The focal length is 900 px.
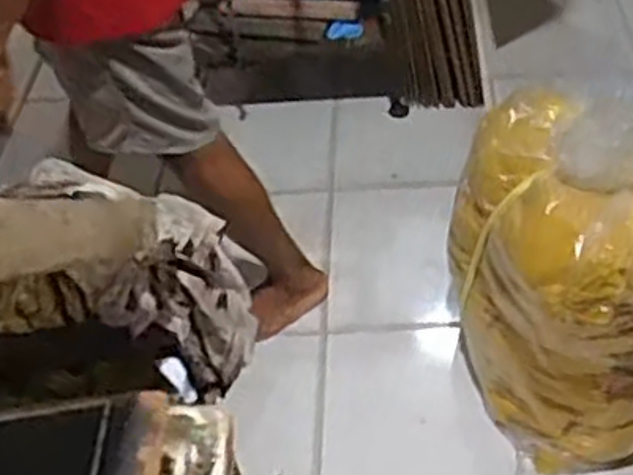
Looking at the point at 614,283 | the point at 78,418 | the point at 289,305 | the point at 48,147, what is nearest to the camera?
the point at 78,418

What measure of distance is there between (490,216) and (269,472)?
1.911 ft

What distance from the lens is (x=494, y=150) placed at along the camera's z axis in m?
1.42

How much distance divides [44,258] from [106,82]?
965 millimetres

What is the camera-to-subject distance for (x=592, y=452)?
145.9cm

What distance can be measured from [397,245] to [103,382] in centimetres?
107.8

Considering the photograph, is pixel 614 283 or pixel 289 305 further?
pixel 289 305

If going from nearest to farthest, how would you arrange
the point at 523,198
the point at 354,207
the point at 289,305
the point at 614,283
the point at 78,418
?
the point at 78,418 < the point at 614,283 < the point at 523,198 < the point at 289,305 < the point at 354,207

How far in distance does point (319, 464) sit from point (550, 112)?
71.9 centimetres

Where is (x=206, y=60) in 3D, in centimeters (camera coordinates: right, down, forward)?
(-26.5, -43.2, 223.8)

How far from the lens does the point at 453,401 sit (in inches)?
64.49

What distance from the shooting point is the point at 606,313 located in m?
1.22

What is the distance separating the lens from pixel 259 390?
1681mm

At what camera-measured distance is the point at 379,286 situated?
190.5 cm

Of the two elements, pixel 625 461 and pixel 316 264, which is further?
pixel 316 264

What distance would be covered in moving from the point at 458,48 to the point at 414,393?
100.9 centimetres

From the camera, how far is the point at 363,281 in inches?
75.00

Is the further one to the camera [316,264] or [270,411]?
[316,264]

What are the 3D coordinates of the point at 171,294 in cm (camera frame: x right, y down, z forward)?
(-12.9, 5.1, 84.3)

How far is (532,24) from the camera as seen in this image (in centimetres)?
250.1

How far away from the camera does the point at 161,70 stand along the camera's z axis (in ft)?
4.55

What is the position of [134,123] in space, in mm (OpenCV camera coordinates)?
(-280, -179, 1457)

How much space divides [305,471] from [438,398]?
0.27 m
